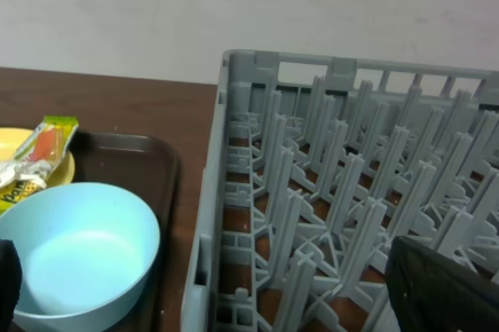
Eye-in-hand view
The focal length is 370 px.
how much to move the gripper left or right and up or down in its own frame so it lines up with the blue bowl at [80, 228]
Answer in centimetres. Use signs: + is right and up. (-9.4, -12.1)
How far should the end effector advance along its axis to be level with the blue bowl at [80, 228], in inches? 6.6
